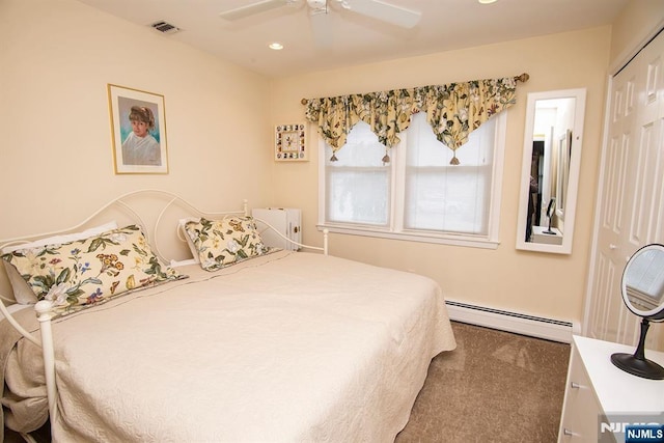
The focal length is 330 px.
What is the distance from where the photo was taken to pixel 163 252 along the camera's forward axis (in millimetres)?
2789

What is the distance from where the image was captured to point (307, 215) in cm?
383

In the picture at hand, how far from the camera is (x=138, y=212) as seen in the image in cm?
259

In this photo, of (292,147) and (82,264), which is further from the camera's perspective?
(292,147)

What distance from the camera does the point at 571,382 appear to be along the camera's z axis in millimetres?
1329

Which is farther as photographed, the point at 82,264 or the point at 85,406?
the point at 82,264

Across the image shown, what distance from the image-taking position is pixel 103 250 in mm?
1959

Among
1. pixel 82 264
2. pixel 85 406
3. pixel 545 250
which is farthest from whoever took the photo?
pixel 545 250

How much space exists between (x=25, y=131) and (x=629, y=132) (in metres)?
3.61

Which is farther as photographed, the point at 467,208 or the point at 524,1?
the point at 467,208

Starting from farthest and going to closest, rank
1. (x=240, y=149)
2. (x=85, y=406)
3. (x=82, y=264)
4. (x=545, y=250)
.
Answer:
(x=240, y=149) > (x=545, y=250) > (x=82, y=264) > (x=85, y=406)

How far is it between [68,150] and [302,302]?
6.00 ft

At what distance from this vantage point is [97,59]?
2262 mm

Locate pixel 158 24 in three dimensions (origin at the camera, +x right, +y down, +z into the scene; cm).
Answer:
(-129, -147, 246)

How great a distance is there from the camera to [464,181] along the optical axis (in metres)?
3.00

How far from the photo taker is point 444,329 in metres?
2.27

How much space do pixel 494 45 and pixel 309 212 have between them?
7.74 feet

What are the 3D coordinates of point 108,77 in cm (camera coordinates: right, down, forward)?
(-158, -102, 233)

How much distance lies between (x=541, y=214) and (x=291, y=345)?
2374 millimetres

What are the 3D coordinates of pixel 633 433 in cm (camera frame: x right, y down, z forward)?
(81, 57, 89)

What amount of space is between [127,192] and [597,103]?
360cm

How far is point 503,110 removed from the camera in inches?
109

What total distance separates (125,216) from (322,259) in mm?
1547
